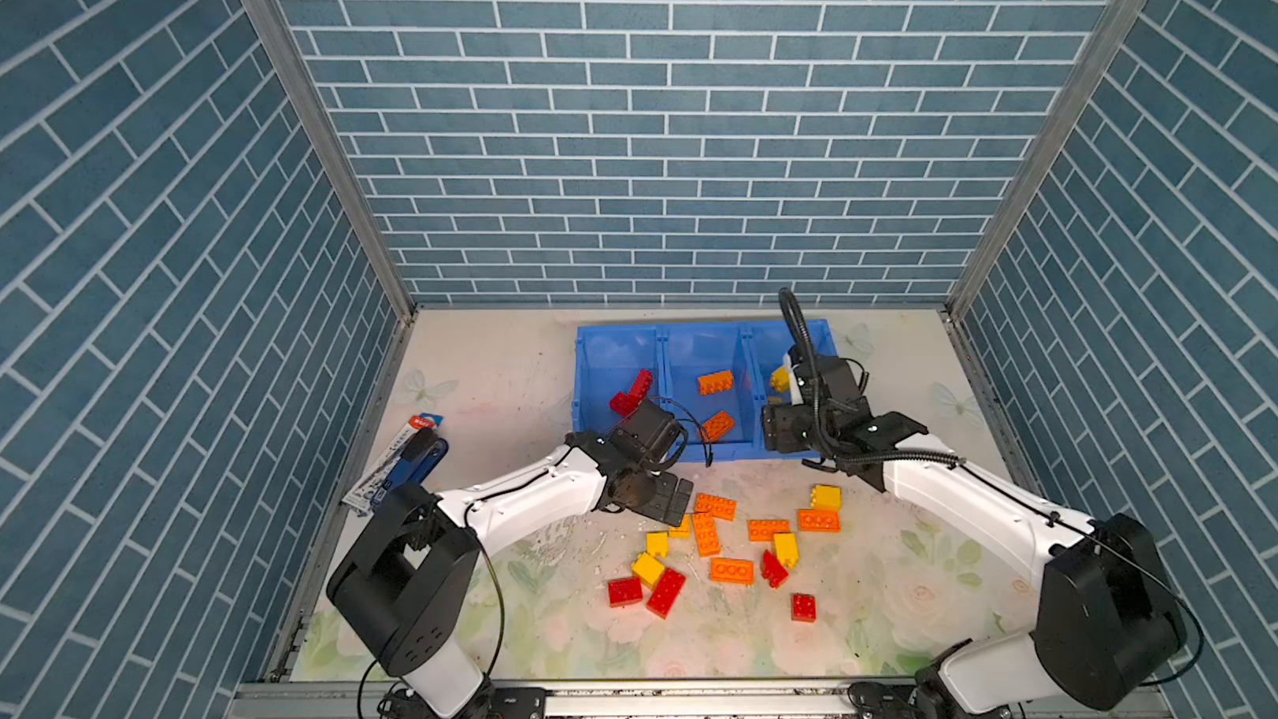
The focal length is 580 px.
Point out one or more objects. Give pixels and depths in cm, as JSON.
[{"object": "red lego brick small lone", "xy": [802, 608], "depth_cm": 83.6}]
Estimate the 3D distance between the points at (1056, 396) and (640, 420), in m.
0.750
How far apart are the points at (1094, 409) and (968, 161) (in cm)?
46.3
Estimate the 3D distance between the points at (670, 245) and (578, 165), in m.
0.244
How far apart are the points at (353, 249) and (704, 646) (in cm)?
92.7
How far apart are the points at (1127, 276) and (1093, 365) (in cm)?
14.0
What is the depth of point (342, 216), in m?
1.052
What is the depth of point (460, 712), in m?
0.638
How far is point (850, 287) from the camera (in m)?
1.257
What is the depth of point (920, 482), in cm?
57.6
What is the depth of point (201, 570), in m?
0.717
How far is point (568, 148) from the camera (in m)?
0.997
